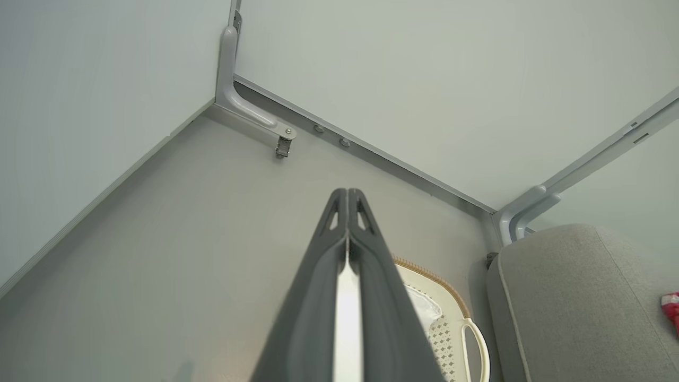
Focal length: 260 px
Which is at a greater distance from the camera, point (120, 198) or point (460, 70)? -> Point (460, 70)
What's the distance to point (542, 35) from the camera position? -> 50.8cm
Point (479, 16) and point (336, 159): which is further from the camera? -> Point (336, 159)
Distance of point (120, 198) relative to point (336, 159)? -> 51.7cm
